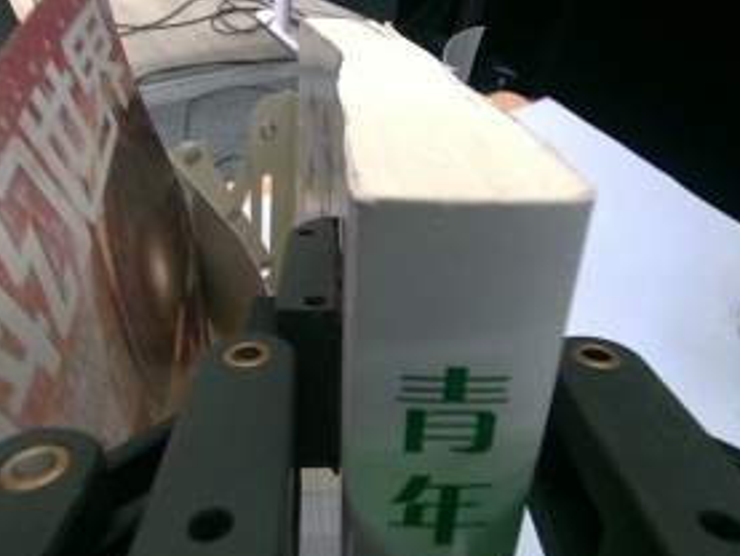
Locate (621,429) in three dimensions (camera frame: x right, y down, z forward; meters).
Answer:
(0.027, 0.016, 0.064)

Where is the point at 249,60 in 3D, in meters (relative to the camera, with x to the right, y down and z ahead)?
(-0.413, -0.747, 1.960)

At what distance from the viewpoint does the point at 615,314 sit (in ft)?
1.573

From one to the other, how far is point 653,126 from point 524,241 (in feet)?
5.350

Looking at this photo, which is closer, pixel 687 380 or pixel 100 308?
pixel 100 308

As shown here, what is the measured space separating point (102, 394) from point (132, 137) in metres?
0.108

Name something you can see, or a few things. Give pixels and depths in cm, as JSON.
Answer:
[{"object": "wooden rack", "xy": [281, 159], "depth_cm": 34.1}, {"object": "book", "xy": [455, 207], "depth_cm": 5.4}, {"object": "red magazine", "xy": [14, 287], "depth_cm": 13.4}]

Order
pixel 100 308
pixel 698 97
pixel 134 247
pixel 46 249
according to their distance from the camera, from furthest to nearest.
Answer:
pixel 698 97, pixel 134 247, pixel 100 308, pixel 46 249

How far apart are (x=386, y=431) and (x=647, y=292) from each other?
0.496 metres

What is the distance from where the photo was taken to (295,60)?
1.996m

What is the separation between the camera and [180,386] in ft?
0.786

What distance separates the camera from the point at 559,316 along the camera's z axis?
0.060 metres

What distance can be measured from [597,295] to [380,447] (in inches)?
18.29

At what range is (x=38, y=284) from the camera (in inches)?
5.68

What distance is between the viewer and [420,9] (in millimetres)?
1895

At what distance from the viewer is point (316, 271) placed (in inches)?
3.65

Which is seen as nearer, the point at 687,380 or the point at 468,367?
the point at 468,367

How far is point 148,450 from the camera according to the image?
7.2cm
